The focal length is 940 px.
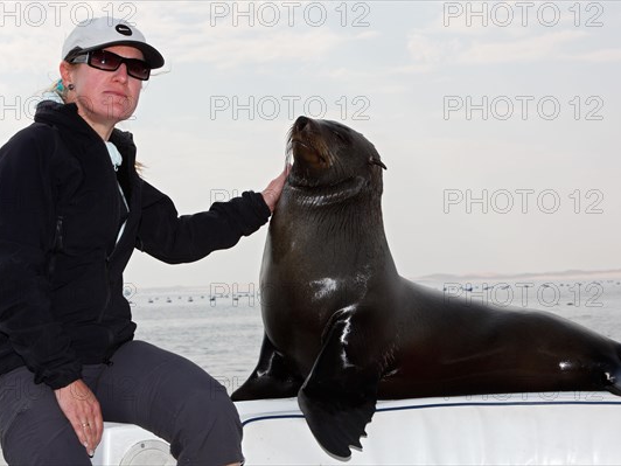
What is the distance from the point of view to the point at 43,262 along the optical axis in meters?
2.86

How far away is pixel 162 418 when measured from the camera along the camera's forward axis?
300 centimetres

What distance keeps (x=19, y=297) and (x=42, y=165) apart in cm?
43

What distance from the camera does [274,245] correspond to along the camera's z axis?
464 cm

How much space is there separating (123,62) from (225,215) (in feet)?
3.32

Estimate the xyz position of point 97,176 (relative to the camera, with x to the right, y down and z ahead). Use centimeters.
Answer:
(-70, -18, 309)

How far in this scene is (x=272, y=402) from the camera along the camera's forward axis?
13.4 ft

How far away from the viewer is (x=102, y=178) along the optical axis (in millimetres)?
3106

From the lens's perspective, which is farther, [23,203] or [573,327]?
[573,327]

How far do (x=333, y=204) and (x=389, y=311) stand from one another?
1.93ft

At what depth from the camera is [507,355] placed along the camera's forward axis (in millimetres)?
4755

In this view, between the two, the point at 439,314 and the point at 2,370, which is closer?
the point at 2,370

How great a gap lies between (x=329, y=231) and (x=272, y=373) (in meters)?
0.75

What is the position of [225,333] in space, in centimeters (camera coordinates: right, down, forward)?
(-151, 180, 1685)

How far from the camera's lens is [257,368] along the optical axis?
4.64 m

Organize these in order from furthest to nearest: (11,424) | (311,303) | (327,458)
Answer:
(311,303), (327,458), (11,424)

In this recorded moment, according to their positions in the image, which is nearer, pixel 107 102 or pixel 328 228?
pixel 107 102

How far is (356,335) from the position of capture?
4.36m

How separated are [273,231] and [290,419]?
120 centimetres

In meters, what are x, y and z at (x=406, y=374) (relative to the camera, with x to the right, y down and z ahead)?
(0.47, 0.69, 4.55)

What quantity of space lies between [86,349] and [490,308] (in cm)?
248

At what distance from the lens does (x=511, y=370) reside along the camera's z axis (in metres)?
4.75

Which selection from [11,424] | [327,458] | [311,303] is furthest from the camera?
[311,303]
